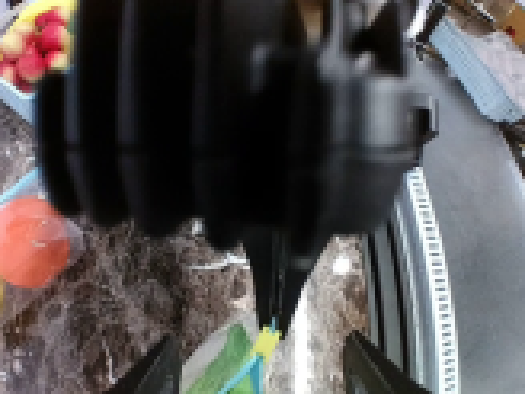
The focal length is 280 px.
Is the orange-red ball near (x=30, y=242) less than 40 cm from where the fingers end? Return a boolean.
True

